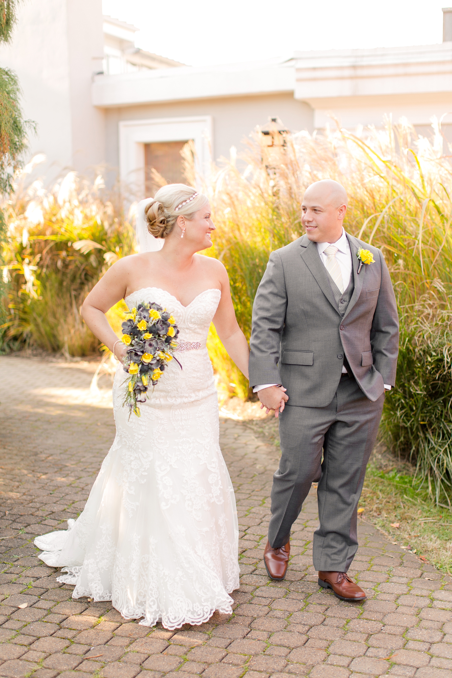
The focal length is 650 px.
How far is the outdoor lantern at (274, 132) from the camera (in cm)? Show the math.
Endpoints: (275, 117), (275, 147)
Physical span ~ 29.3 cm
Span in the image = 147 - 117 = 30 px
Depth = focal length * physical span / span in the image = 650 * 29.3 / 30 = 634.8 cm
